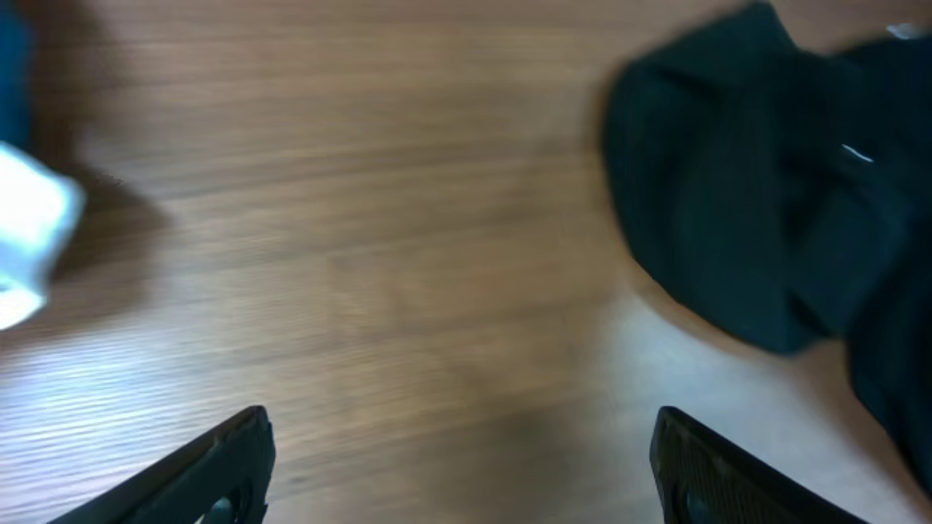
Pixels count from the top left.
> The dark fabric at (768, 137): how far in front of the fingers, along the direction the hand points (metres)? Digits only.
0.243
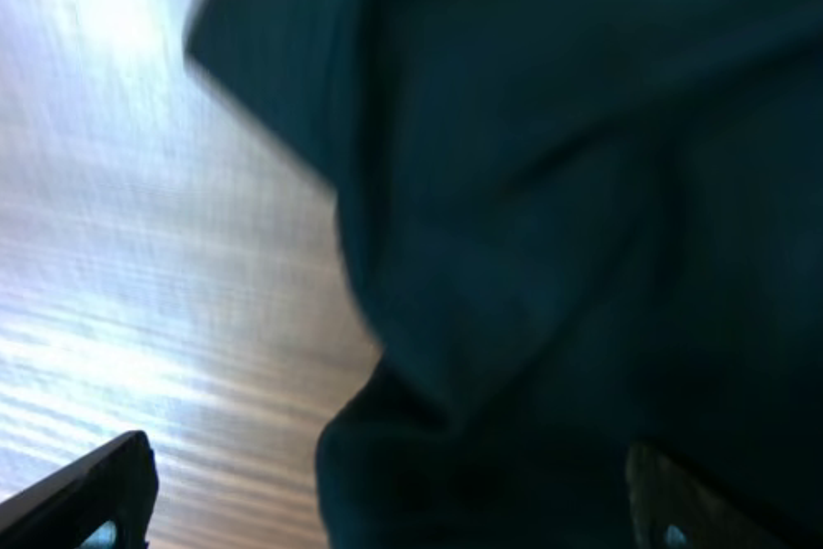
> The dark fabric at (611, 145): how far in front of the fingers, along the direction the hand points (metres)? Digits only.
0.096
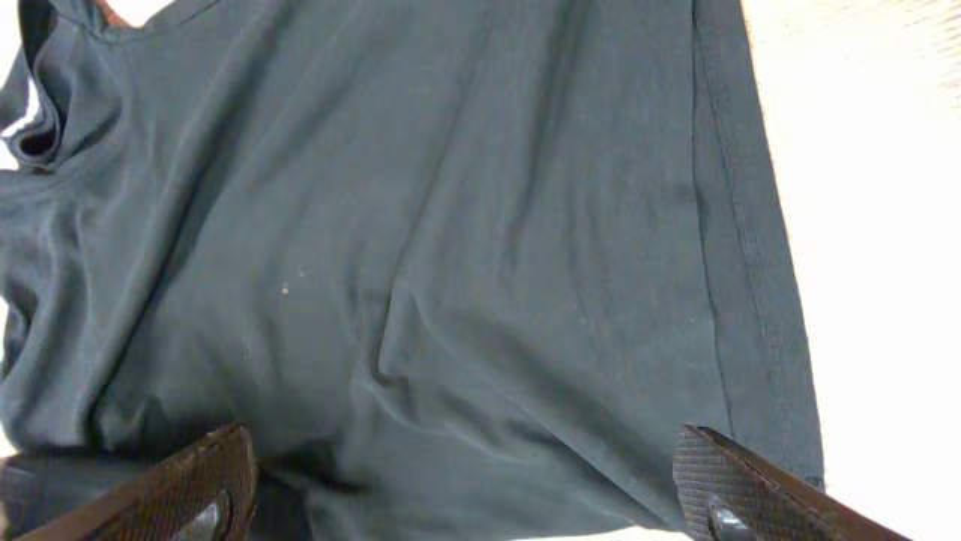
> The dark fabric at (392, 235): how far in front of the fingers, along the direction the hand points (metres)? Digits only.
0.211
